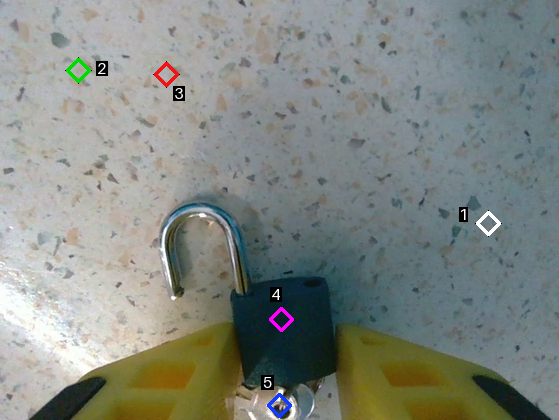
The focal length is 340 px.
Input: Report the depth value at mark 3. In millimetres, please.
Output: Estimated at 78 millimetres.
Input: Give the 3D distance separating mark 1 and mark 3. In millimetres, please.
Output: Estimated: 94 millimetres.
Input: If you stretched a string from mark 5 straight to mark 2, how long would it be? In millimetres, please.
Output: About 97 millimetres.
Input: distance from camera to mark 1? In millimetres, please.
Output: I'd say 97 millimetres.
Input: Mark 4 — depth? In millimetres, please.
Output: 84 millimetres or so.
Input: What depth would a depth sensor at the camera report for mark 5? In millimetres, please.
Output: I'd estimate 93 millimetres.
